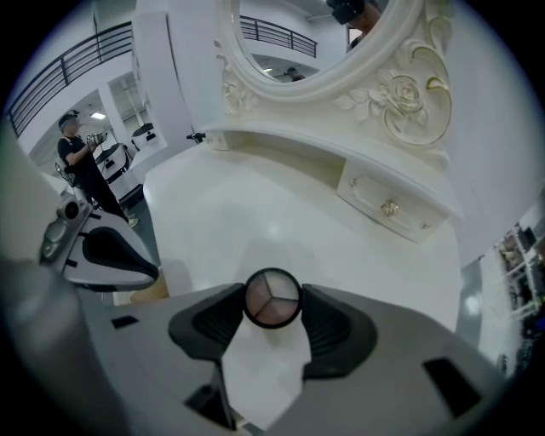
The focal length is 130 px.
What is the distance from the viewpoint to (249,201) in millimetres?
223

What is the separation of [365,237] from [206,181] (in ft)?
1.118

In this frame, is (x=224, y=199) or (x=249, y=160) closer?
(x=224, y=199)

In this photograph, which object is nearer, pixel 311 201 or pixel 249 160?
pixel 311 201

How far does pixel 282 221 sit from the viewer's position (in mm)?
189

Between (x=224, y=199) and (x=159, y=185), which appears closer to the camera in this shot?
(x=224, y=199)

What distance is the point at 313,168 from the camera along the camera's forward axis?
0.287m

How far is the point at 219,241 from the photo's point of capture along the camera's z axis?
0.562 feet

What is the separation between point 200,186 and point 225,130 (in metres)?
0.222

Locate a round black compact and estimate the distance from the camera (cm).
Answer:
(272, 298), 9.3 cm

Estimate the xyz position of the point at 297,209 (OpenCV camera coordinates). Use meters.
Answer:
(0.035, -0.016, 0.203)

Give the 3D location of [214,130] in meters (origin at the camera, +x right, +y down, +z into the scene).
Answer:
(-0.208, -0.302, 0.359)

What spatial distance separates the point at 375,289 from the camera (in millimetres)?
115

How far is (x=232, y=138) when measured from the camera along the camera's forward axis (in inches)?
15.07

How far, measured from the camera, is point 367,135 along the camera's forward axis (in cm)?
19.5

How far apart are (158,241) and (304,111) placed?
1.348 feet

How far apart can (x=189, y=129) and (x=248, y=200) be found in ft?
3.741

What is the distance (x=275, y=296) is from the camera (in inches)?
3.68

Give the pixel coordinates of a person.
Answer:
[81, 162]
